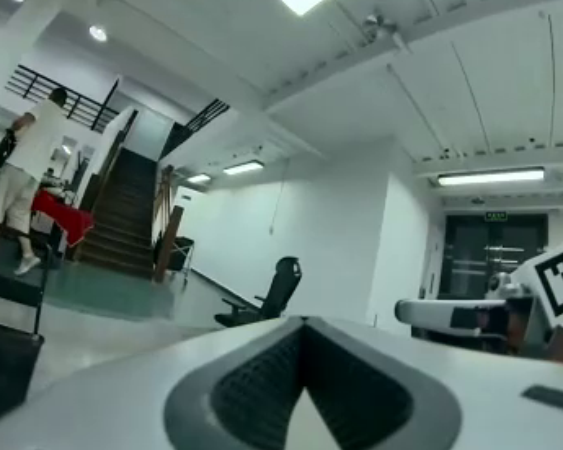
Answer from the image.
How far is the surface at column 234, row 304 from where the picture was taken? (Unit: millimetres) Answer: 2074
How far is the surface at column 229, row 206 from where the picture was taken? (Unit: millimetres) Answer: 5207
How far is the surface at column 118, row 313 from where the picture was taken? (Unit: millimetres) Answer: 2008
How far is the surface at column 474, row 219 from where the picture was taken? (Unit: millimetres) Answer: 3823
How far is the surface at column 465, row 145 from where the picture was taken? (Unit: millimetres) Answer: 2343
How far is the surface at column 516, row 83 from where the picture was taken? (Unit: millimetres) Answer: 1284
